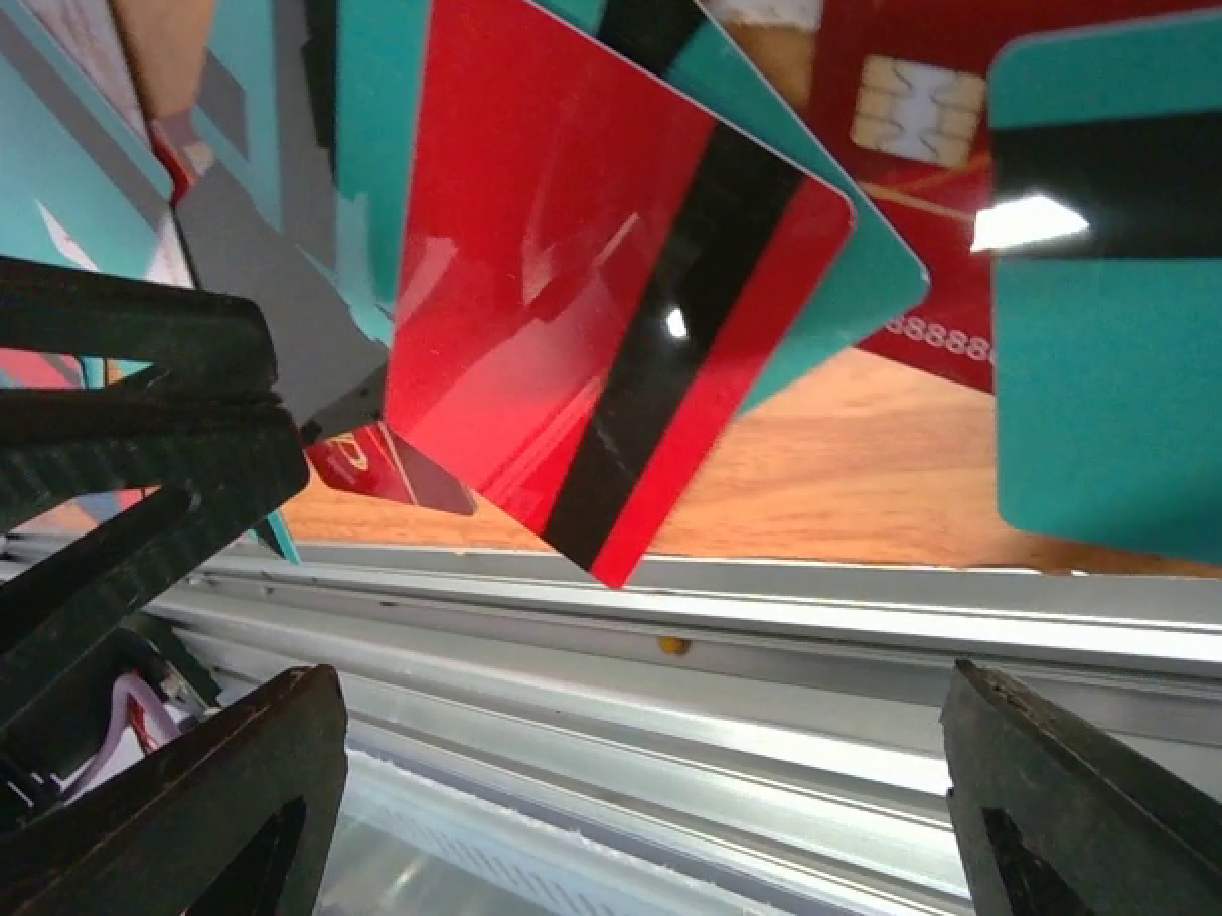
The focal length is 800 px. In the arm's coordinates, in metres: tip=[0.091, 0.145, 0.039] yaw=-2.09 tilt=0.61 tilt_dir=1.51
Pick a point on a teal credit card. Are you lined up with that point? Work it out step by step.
Teal credit card: pixel (1138, 321)
Where the gripper would land if lowered straight down: (764, 533)
Error right in the picture ≈ 0.032 m
Error up in the picture ≈ 0.048 m
Picture right, in the arm's axes = (cos(yaw), sin(yaw)) = (cos(-2.09), sin(-2.09)) = (-0.496, -0.868)
Picture up, in the arm's axes = (-sin(yaw), cos(yaw)) = (0.868, -0.496)
Move = error right × picture right + error up × picture up = 0.032 × (-0.496, -0.868) + 0.048 × (0.868, -0.496) = (0.026, -0.052) m
Target = tip + move = (0.091, 0.145) + (0.026, -0.052) = (0.117, 0.093) m
Distance to move = √(0.026² + (-0.052)²) = 0.058 m
Lined up (within 0.02 m)? 0.058 ≥ 0.02, so no
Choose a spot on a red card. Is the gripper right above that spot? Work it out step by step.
Red card: pixel (615, 256)
Where the gripper would land if lowered straight down: (764, 533)
Error right in the picture ≈ -0.024 m
Error up in the picture ≈ 0.039 m
Picture right, in the arm's axes = (cos(yaw), sin(yaw)) = (cos(-2.09), sin(-2.09)) = (-0.496, -0.868)
Picture up, in the arm's axes = (-sin(yaw), cos(yaw)) = (0.868, -0.496)
Move = error right × picture right + error up × picture up = -0.024 × (-0.496, -0.868) + 0.039 × (0.868, -0.496) = (0.046, 0.001) m
Target = tip + move = (0.091, 0.145) + (0.046, 0.001) = (0.137, 0.146) m
Distance to move = √(0.046² + 0.001²) = 0.046 m
Lined up (within 0.02 m)? 0.046 ≥ 0.02, so no
